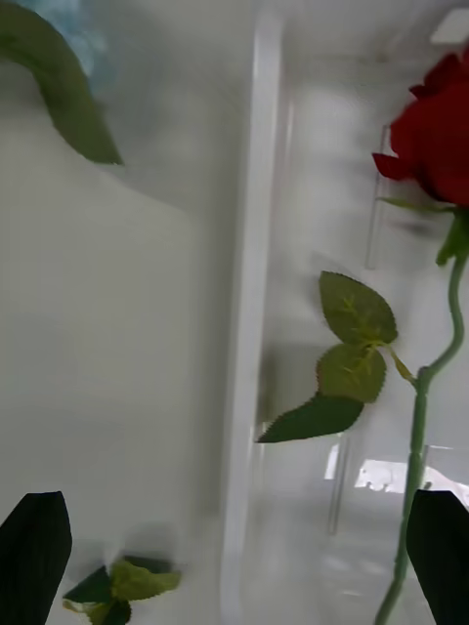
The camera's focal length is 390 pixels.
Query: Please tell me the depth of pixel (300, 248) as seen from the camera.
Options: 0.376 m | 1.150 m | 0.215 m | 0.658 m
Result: 0.215 m
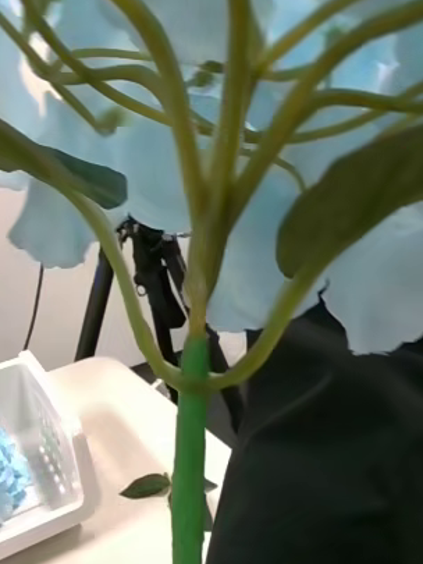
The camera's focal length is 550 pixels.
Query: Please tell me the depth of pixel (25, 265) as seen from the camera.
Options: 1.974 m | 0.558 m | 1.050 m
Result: 1.974 m
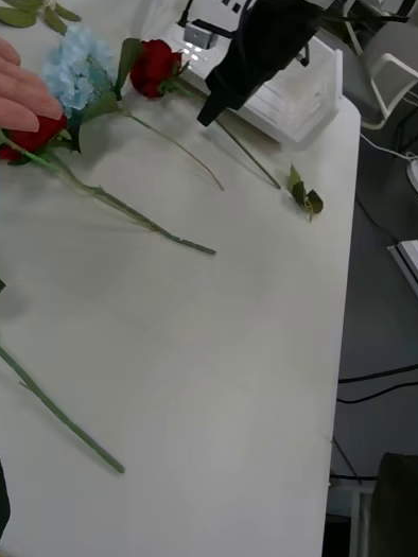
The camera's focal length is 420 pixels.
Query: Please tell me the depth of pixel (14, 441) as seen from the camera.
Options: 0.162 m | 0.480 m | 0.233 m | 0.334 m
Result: 0.334 m
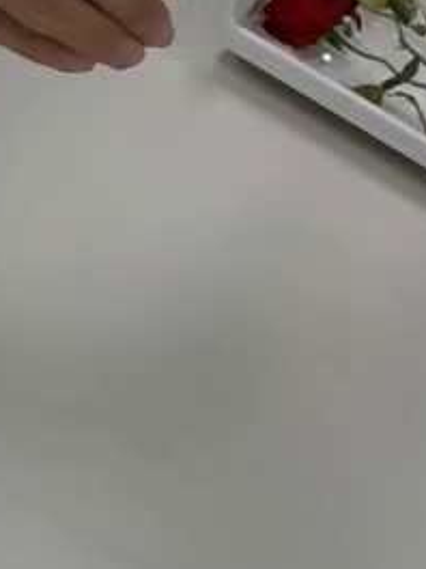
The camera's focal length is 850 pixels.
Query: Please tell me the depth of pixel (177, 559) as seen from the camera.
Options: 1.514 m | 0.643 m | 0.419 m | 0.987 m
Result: 0.419 m
